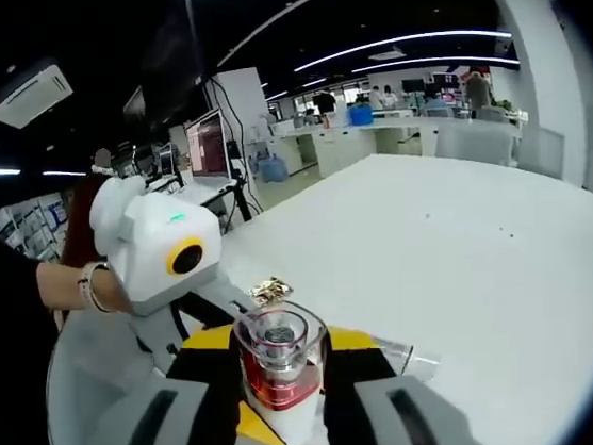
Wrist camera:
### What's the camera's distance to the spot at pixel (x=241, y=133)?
I'd say 420.2 centimeters.

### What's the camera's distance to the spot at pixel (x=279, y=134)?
I'd say 375.7 centimeters.

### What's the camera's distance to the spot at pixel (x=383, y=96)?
I'd say 429.9 centimeters.

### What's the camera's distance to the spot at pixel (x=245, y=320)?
I'd say 10.4 centimeters.

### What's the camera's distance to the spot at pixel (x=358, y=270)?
I'd say 38.3 centimeters.

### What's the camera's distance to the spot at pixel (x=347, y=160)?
I'd say 283.3 centimeters.

